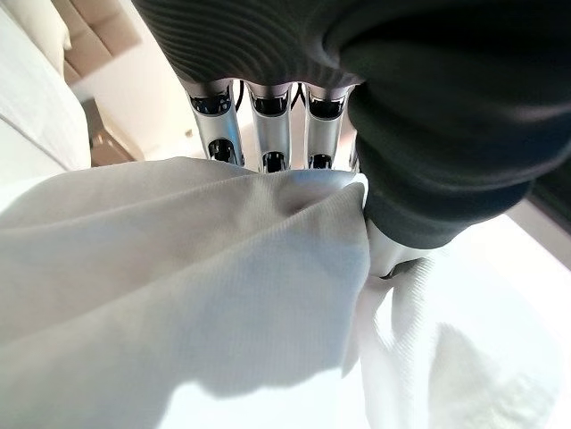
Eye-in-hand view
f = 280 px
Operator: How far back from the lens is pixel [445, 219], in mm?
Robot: 60
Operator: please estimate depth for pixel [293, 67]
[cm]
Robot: 6.2
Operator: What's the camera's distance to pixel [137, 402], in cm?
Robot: 7.9
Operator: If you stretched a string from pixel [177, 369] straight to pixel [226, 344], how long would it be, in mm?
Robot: 15
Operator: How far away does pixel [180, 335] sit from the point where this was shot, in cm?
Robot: 8.4
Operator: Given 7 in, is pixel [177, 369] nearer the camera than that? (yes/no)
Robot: yes
